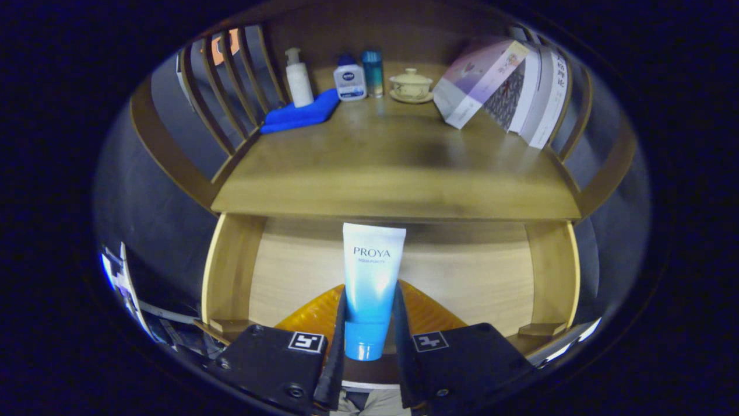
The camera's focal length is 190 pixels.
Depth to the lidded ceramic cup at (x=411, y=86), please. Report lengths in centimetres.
Estimated at 26.3 centimeters.

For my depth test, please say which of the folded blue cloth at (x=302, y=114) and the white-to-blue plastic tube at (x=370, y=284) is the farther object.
The folded blue cloth is the more distant one.

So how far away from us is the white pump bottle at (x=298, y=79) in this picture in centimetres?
Roughly 27.3 centimeters from the viewpoint.

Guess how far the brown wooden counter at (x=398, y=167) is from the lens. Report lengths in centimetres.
Around 20.4 centimeters.

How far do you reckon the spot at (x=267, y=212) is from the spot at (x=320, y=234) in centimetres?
Close to 12.6 centimeters.

